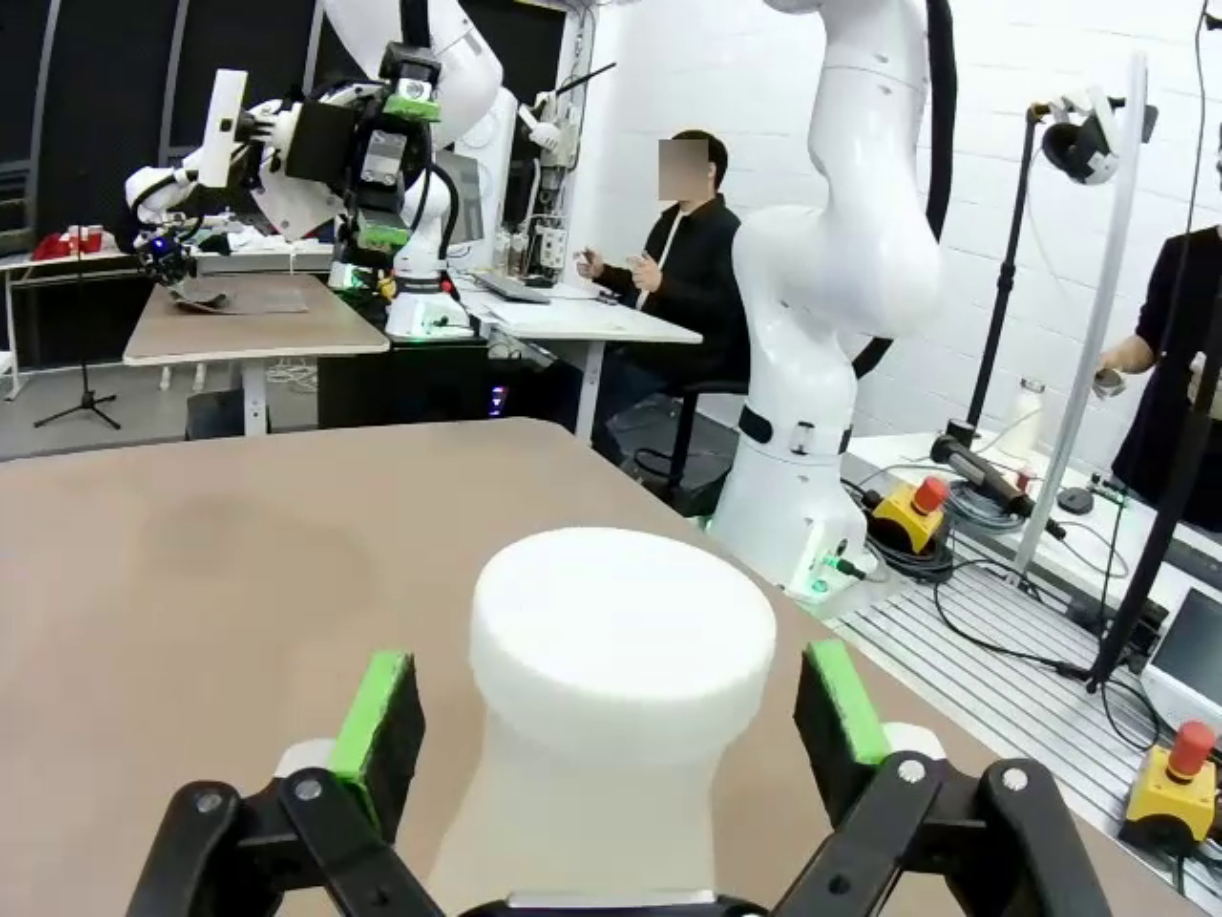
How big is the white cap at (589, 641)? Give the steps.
True size ~ 4.7 cm
Opposite edges: (474, 623), (768, 669)
Size in the image = sqrt((768 - 474)**2 + (669 - 623)**2) = 298 px
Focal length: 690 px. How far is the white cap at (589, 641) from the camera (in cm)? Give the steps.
Distance = focal length * true size / size in the image = 690 * 4.7 / 298 = 10.9 cm
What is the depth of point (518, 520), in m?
0.511
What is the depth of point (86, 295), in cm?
306.8
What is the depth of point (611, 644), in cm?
10.1
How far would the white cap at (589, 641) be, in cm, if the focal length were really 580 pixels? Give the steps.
Distance = focal length * true size / size in the image = 580 * 4.7 / 298 = 9.1 cm
